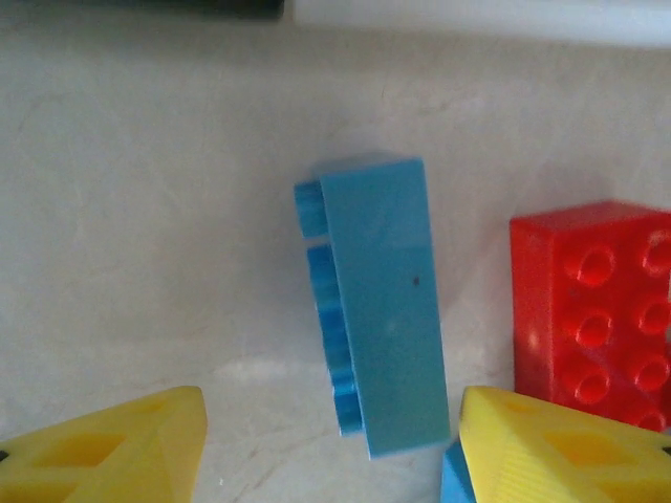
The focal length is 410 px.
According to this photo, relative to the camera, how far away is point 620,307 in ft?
0.32

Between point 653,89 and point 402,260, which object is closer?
point 402,260

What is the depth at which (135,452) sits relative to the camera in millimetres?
63

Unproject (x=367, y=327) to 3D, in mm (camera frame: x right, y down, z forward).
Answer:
(8, 15, 82)

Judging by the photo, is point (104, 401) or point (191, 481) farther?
point (104, 401)

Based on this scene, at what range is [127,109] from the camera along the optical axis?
9.5 centimetres

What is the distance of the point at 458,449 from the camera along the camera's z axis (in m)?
0.13

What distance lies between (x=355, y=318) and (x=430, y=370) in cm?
2.1

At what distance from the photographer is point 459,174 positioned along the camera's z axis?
108mm

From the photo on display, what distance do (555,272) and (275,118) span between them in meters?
0.08

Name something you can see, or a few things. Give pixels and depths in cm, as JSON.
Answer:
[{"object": "blue lego", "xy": [383, 315], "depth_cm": 8.2}, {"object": "red lego", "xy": [598, 308], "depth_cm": 9.8}]

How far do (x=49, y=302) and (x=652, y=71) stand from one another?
0.548 ft

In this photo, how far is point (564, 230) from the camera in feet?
0.32

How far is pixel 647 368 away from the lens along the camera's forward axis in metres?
0.10

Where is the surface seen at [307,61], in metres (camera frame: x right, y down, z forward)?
(-0.005, -0.045, 0.096)

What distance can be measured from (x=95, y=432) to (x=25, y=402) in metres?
0.06

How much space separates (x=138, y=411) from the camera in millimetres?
77
